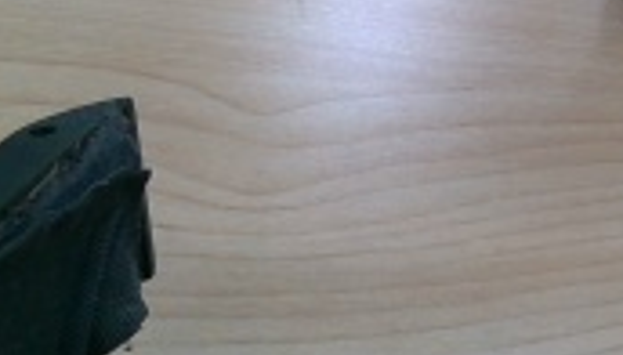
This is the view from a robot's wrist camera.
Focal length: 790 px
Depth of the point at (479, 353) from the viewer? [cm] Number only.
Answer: 15.1
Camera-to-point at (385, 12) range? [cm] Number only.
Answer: 22.6
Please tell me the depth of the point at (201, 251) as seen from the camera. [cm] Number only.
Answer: 15.7
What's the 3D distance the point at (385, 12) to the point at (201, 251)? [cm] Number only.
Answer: 10.2
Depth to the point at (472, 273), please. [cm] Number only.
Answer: 16.4
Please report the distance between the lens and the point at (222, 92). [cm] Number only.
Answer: 18.9
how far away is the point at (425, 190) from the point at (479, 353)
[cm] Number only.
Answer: 4.2
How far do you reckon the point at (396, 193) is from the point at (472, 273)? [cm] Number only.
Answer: 2.5
